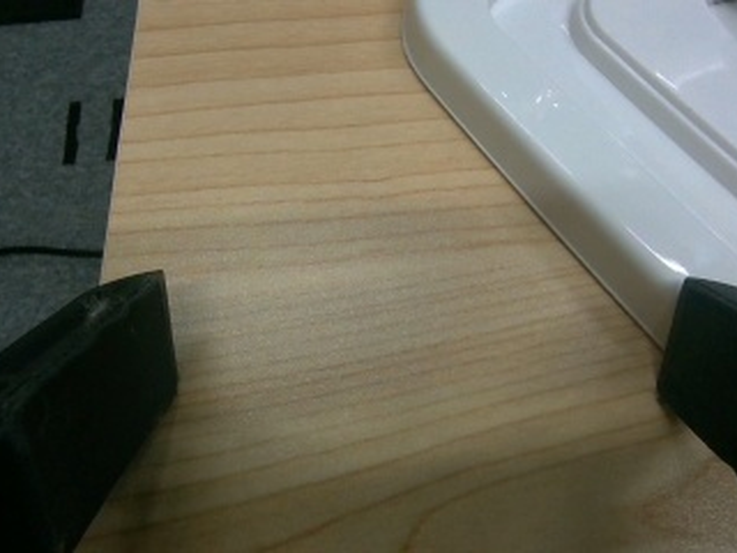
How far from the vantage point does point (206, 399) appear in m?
0.098

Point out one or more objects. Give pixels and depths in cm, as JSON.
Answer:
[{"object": "white lid", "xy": [620, 148], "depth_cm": 10.7}]

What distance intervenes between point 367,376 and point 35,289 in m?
0.787

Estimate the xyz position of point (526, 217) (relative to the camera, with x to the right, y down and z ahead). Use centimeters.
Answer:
(3.6, -1.3, 11.4)

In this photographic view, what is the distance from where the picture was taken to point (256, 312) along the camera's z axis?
10.5 centimetres

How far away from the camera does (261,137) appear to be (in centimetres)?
12.4

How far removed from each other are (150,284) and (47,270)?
79.1cm

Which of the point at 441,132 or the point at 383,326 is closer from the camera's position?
the point at 383,326

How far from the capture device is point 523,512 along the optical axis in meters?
0.089

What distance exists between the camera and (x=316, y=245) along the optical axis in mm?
112

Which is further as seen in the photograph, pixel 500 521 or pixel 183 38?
pixel 183 38

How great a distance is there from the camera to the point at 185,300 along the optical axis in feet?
0.349

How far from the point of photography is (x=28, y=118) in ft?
2.817

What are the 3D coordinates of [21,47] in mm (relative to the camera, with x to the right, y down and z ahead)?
(-648, -429, 931)

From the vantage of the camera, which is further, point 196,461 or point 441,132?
point 441,132

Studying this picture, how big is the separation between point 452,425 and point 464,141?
0.224 feet

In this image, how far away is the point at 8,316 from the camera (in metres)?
0.705

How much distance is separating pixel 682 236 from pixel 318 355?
3.00 inches
